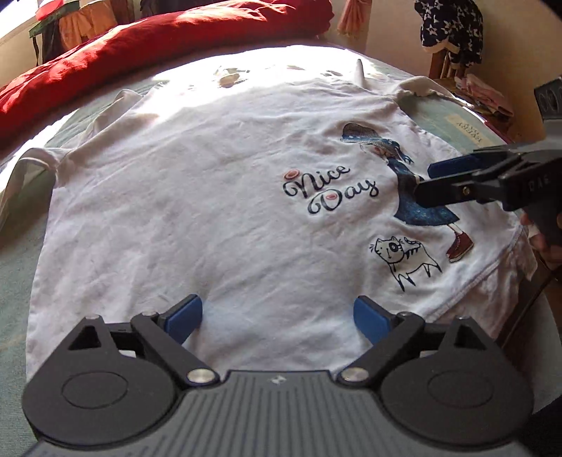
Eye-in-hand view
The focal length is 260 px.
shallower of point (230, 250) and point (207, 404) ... Point (207, 404).
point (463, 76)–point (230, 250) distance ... 143 cm.
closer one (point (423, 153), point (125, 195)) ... Point (125, 195).
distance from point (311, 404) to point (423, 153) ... 30 cm.
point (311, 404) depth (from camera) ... 5 cm.
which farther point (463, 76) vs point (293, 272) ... Point (463, 76).
